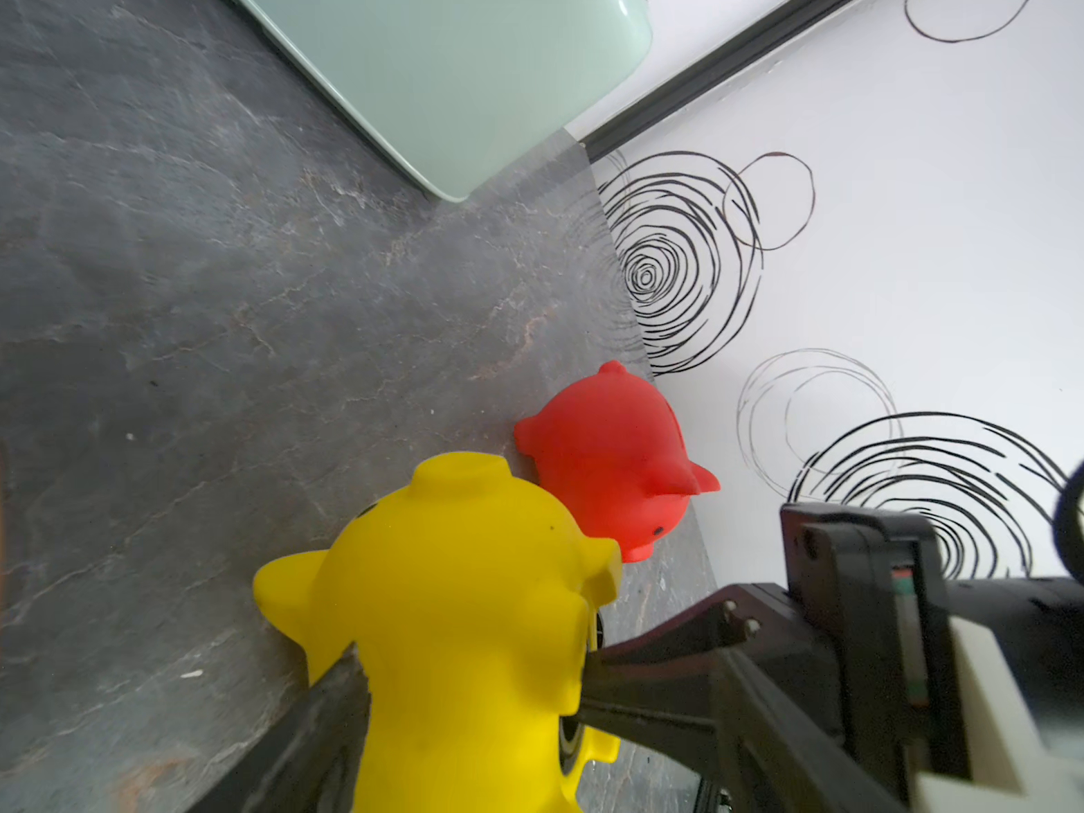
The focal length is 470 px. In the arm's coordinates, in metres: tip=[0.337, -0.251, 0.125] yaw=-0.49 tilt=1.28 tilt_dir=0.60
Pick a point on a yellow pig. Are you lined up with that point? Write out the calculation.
Yellow pig: pixel (452, 614)
Going straight down, the gripper lands at: (377, 673)
Error right in the image ≈ 0.007 m
Error up in the image ≈ 0.013 m
Image right, in the arm's axes = (cos(yaw), sin(yaw)) = (cos(-0.49), sin(-0.49)) = (0.882, -0.471)
Image up, in the arm's axes = (-sin(yaw), cos(yaw)) = (0.471, 0.882)
Move = error right × image right + error up × image up = 0.007 × (0.882, -0.471) + 0.013 × (0.471, 0.882) = (0.012, 0.008) m
New position = tip + move = (0.337, -0.251) + (0.012, 0.008) = (0.349, -0.243) m
Distance to move = √(0.012² + 0.008²) = 0.014 m
Lined up (within 0.02 m)? 0.014 < 0.02, so yes
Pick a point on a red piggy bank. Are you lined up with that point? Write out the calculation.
Red piggy bank: pixel (604, 456)
Going straight down, the gripper lands at: (377, 673)
Error right in the image ≈ 0.148 m
Error up in the image ≈ 0.113 m
Image right, in the arm's axes = (cos(yaw), sin(yaw)) = (cos(-0.49), sin(-0.49)) = (0.882, -0.471)
Image up, in the arm's axes = (-sin(yaw), cos(yaw)) = (0.471, 0.882)
Move = error right × image right + error up × image up = 0.148 × (0.882, -0.471) + 0.113 × (0.471, 0.882) = (0.184, 0.030) m
New position = tip + move = (0.337, -0.251) + (0.184, 0.030) = (0.521, -0.221) m
Distance to move = √(0.184² + 0.030²) = 0.186 m
Lined up (within 0.02 m)? 0.186 ≥ 0.02, so no
